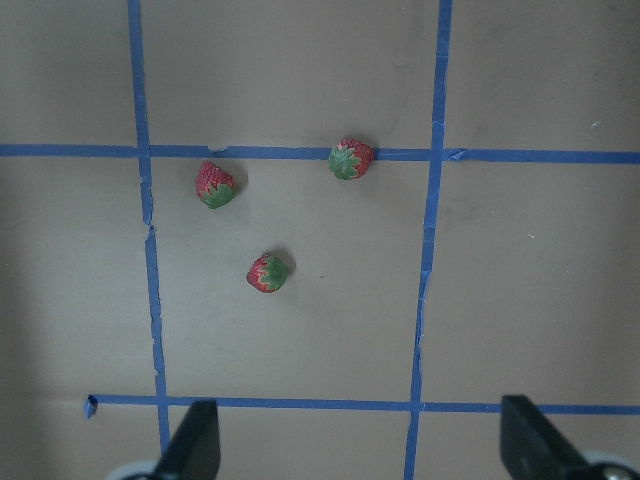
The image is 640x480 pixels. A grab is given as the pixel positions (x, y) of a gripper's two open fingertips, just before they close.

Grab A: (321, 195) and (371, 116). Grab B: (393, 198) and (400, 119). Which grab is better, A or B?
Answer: A

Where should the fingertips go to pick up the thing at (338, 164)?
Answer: [[318, 174], [382, 142]]

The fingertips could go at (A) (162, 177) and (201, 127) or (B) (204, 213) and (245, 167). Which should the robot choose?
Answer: B

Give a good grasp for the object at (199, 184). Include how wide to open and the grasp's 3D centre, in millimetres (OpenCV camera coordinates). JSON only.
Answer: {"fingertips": [[196, 204], [236, 161]], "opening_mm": 50, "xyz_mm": [-87, -48, 384]}

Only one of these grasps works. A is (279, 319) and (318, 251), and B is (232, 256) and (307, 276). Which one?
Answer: B

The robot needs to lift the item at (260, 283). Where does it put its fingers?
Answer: [[240, 258], [298, 280]]

